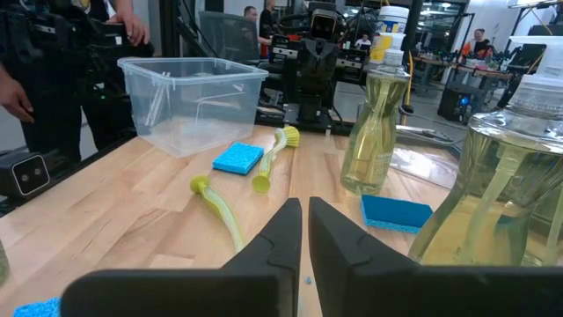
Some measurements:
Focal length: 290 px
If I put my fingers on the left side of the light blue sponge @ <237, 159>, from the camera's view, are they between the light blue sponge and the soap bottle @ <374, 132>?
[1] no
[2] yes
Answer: 1
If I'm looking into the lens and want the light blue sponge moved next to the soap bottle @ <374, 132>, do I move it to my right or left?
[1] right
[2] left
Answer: 2
